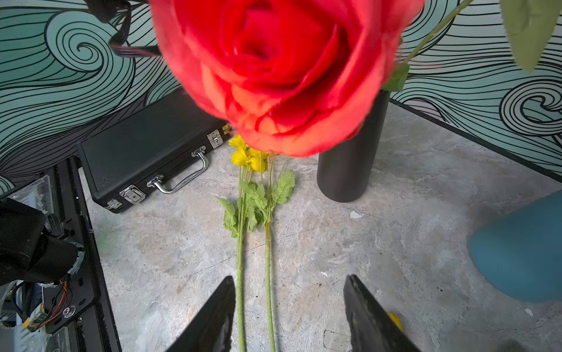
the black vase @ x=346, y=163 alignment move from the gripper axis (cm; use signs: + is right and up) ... +9, -3
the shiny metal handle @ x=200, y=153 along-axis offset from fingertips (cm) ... 36
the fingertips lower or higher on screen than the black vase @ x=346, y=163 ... lower
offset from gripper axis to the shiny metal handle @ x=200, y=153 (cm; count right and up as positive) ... -20, -7
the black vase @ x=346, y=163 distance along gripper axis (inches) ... 9
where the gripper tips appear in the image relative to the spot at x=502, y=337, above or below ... above
